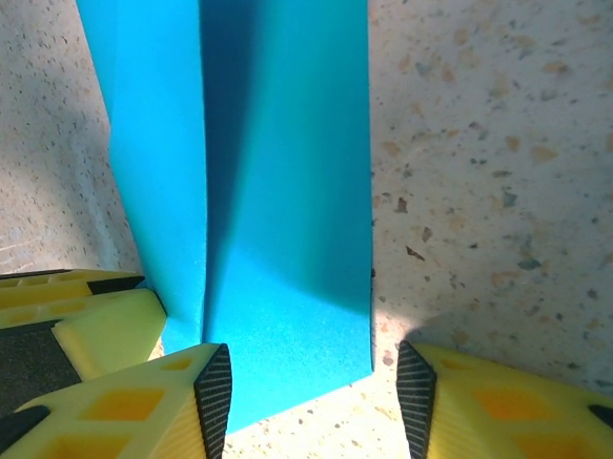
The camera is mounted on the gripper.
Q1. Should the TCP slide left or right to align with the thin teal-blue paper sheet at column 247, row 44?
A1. Left.

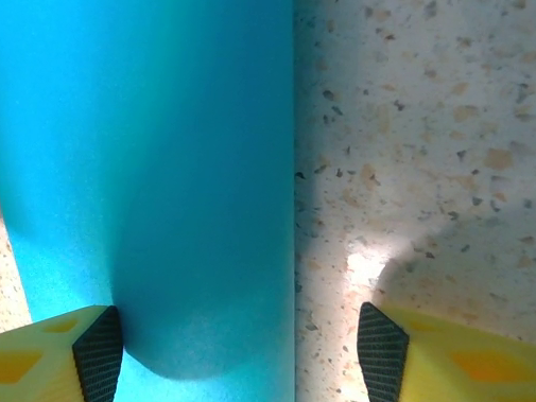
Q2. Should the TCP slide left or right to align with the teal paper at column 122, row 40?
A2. Left.

